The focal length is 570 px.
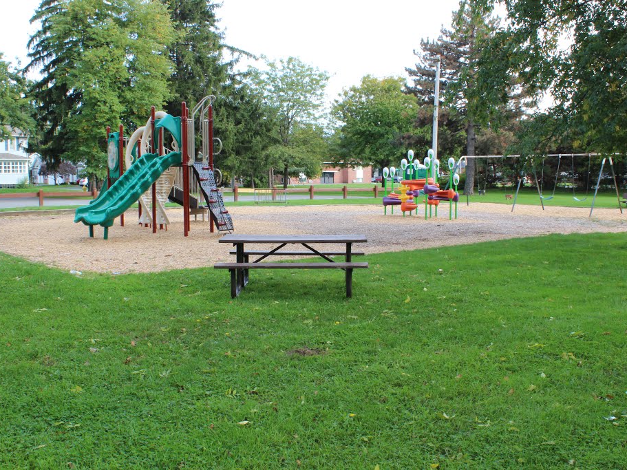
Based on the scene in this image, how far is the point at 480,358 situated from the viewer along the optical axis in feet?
15.2

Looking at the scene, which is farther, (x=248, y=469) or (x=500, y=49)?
(x=500, y=49)

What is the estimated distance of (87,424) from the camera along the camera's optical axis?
3486 mm

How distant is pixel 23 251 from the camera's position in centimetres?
1092

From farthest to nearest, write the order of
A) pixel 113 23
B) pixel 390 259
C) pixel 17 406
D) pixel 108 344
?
pixel 113 23 > pixel 390 259 > pixel 108 344 > pixel 17 406

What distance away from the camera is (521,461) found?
307 centimetres

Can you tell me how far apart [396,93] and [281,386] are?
53.3 meters

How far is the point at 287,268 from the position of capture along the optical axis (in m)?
6.59

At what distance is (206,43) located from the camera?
42877 millimetres

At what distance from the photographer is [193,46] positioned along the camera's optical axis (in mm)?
43324

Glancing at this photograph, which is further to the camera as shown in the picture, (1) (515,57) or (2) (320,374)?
(1) (515,57)

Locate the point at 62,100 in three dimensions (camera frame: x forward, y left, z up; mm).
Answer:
(38507, 17150, 9209)

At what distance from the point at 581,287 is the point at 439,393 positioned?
167 inches

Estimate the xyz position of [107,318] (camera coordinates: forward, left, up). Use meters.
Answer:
(5.84, 2.13, -0.87)

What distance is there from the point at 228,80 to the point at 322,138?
43.8 ft

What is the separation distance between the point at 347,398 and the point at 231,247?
8147 millimetres

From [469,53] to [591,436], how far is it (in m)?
42.5

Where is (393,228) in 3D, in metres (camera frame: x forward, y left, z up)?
(15.93, -2.23, 0.19)

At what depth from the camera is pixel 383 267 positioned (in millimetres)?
8883

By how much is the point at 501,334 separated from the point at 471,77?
790 cm

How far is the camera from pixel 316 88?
5583 cm

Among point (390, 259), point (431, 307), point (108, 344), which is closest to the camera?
point (108, 344)

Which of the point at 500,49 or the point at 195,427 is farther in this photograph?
the point at 500,49
